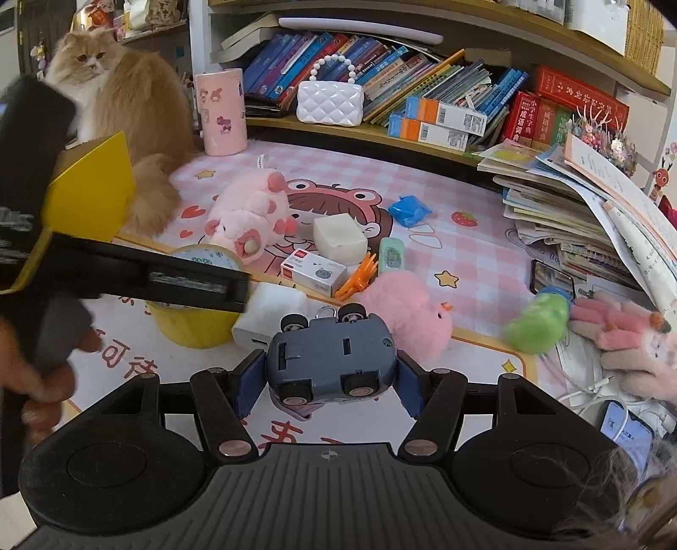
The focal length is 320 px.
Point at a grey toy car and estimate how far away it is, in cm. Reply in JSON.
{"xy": [344, 356], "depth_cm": 12.2}
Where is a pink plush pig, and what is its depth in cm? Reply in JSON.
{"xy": [419, 323], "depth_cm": 21.5}
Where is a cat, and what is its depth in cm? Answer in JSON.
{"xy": [121, 88], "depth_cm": 39.9}
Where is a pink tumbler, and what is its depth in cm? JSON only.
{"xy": [219, 90], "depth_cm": 45.2}
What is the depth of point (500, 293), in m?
0.294
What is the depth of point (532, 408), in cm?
6.9
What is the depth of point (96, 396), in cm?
19.0
